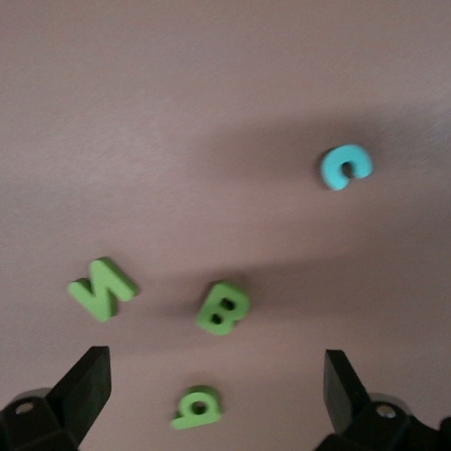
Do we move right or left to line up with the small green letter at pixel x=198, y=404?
left
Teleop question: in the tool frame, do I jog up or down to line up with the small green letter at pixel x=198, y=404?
down
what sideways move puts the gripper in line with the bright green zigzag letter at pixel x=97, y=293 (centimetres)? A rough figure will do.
8 to the left
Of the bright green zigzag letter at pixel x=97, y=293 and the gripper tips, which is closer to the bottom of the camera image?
the gripper tips
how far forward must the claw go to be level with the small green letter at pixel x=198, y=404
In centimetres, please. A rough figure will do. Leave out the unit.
7
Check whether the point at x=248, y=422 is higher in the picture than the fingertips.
no
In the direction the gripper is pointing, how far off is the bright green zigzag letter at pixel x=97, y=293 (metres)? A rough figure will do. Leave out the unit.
0.06
